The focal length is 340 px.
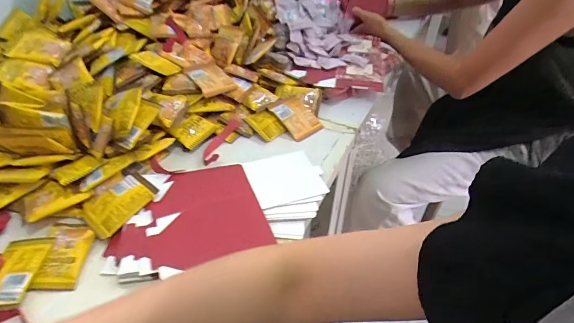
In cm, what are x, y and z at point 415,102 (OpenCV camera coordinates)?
(50.9, -23.4, 134.4)

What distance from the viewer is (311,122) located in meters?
0.64

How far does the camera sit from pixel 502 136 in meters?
0.83

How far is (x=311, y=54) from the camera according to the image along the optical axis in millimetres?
792

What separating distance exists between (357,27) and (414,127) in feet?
2.13

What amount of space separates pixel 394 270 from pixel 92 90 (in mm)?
571

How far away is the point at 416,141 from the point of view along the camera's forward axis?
95.0cm

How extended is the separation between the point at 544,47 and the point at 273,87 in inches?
21.85

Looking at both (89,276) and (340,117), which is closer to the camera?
(89,276)

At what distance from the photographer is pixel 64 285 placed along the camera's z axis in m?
0.41

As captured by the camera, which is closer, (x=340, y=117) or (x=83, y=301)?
(x=83, y=301)

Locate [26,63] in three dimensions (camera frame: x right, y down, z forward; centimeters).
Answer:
(-45.7, -17.2, 59.7)

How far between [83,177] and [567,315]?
558mm

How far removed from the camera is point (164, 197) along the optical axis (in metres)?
0.49

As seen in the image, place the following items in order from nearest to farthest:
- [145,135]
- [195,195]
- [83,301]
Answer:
[83,301] → [195,195] → [145,135]

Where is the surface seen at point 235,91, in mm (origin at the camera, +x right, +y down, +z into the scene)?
(-96, -133, 641)

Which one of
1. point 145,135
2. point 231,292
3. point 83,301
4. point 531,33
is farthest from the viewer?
point 531,33

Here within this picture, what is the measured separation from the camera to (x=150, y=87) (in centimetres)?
61.2

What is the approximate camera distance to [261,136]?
0.62 meters

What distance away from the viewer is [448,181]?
2.758 feet

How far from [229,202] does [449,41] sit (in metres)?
2.49

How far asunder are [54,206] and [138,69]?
10.45 inches

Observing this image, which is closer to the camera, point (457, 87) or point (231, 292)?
point (231, 292)
